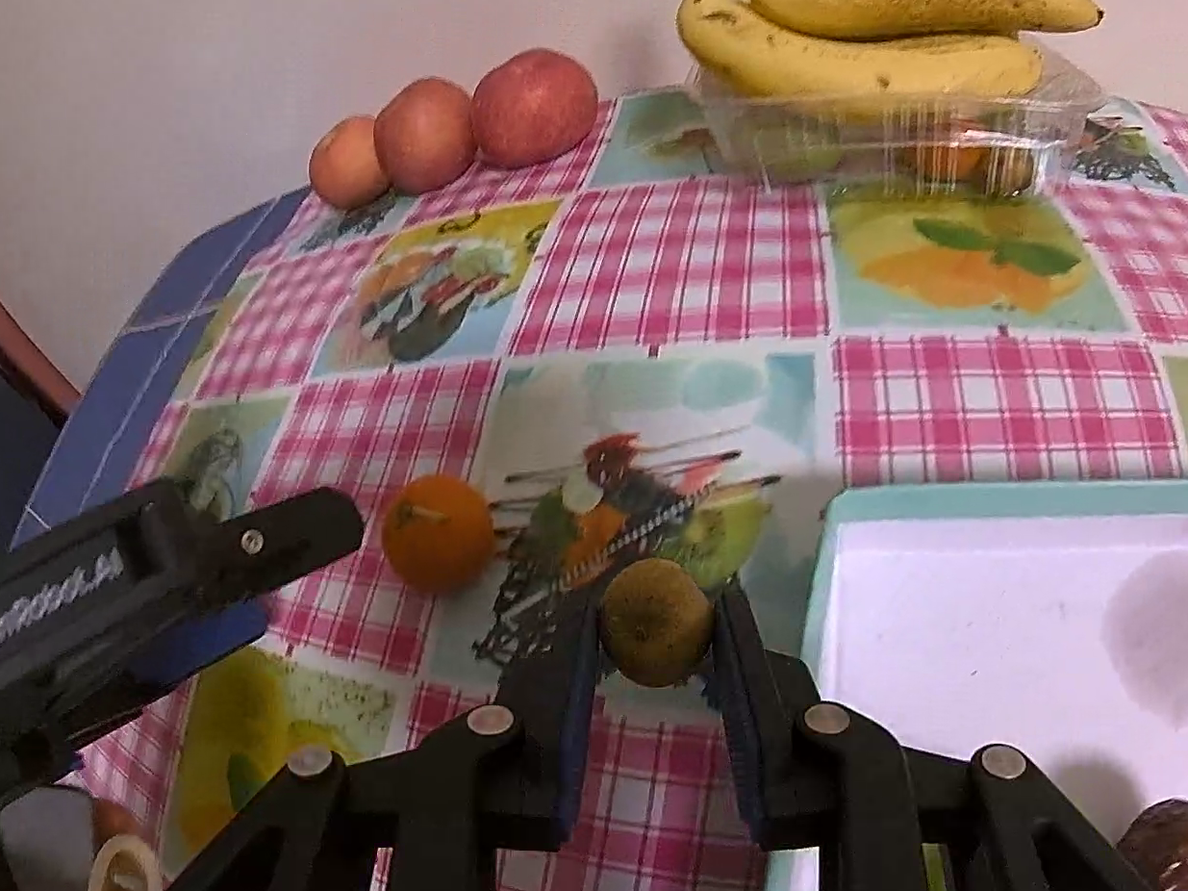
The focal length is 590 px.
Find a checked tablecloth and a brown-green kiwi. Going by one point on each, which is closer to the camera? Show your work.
Checked tablecloth: at (691, 268), depth ~ 22.6 cm
Brown-green kiwi: at (657, 622), depth ~ 11.3 cm
Compare the depths: 11.3 < 22.6
Closer to the camera: brown-green kiwi
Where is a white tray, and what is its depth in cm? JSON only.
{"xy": [830, 567], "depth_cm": 13.1}
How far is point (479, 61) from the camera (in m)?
0.350
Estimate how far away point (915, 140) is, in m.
0.201
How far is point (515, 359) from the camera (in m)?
0.225
